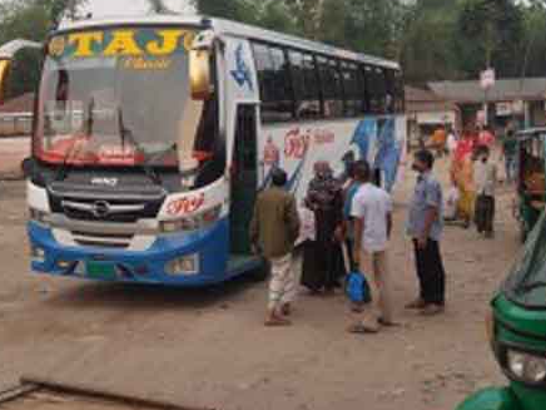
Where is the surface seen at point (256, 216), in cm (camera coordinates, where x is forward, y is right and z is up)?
(906, -18, -12)

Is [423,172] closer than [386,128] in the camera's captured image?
Yes

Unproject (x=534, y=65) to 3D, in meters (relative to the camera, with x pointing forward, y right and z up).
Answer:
(53.67, 16.19, 8.63)

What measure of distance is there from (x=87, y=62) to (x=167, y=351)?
3.70 meters

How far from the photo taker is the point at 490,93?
50.0 m

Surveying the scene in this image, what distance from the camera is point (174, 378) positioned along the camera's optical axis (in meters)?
7.15

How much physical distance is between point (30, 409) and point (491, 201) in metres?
11.0

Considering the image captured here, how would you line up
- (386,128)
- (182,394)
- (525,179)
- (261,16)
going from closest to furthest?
(182,394), (525,179), (386,128), (261,16)

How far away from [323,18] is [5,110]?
17.5m

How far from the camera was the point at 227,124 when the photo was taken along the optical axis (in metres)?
9.75

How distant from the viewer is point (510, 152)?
2242 centimetres

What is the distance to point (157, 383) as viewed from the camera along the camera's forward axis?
23.1ft

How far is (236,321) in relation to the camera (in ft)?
29.9

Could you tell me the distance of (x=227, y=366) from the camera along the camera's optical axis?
7.44 m

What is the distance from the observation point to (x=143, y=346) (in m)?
8.17

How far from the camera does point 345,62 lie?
1531cm

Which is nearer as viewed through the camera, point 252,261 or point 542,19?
point 252,261

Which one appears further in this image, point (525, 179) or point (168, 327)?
point (525, 179)

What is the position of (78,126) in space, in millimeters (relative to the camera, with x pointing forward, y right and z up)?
(9724, -2201, 892)

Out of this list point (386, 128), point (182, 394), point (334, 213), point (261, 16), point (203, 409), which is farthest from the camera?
point (261, 16)

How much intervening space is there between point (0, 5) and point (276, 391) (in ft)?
174

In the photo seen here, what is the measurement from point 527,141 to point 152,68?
7.10m

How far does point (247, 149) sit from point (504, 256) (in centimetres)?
443
